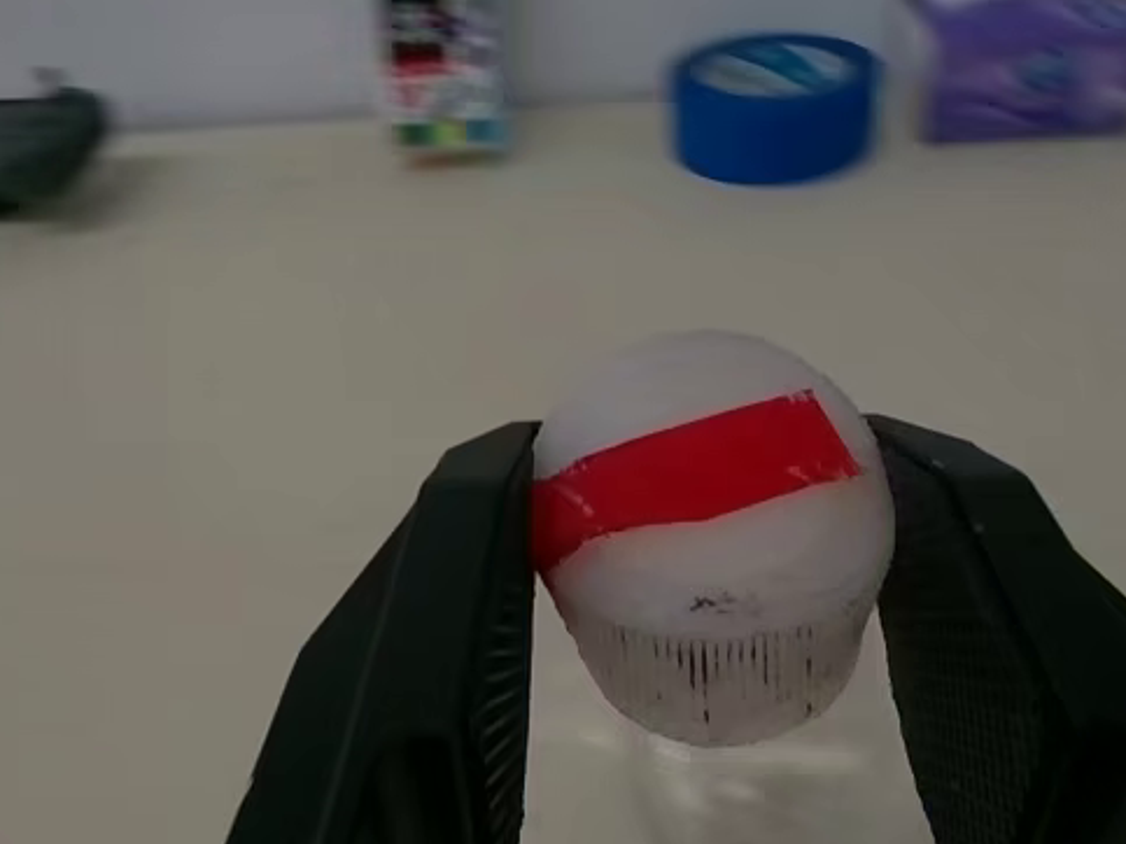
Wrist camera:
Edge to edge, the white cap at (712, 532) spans 0.03m.
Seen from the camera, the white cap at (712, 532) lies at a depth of 0.07m.
